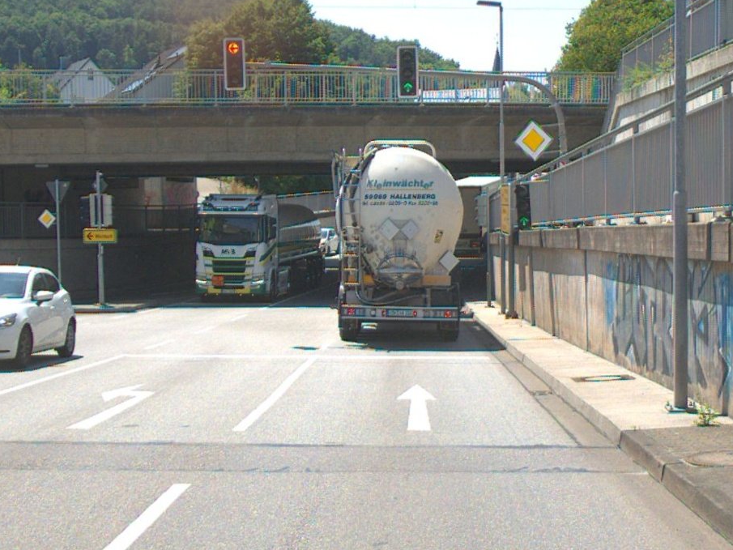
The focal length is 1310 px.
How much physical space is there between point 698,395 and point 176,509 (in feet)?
21.6

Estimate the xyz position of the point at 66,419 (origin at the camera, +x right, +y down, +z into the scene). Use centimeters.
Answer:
(-306, 140, 1356)

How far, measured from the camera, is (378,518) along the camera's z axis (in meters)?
8.24

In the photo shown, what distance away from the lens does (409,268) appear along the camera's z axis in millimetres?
24804

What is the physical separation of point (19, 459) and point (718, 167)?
22.7ft

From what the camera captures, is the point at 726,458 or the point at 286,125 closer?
the point at 726,458

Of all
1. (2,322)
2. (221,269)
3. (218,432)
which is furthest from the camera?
(221,269)

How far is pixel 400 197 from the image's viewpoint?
24802mm

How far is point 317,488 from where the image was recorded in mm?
9209

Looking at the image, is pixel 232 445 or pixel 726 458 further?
pixel 232 445

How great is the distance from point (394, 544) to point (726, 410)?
223 inches

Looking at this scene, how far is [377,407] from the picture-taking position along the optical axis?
47.9 ft

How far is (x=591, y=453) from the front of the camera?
11005 millimetres

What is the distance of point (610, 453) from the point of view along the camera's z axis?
1097 cm

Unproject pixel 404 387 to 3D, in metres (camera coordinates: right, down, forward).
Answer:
(0.50, 1.40, 17.08)

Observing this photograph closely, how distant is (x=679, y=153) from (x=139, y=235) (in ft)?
146

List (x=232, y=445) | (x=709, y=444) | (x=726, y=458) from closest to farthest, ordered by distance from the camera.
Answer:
1. (x=726, y=458)
2. (x=709, y=444)
3. (x=232, y=445)

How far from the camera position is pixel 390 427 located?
1275 centimetres

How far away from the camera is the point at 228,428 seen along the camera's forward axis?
497 inches

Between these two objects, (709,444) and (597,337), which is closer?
(709,444)

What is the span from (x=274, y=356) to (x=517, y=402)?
27.0ft

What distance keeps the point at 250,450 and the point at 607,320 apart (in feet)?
31.2

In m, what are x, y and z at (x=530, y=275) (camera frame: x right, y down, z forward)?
(3.80, 0.00, 30.19)
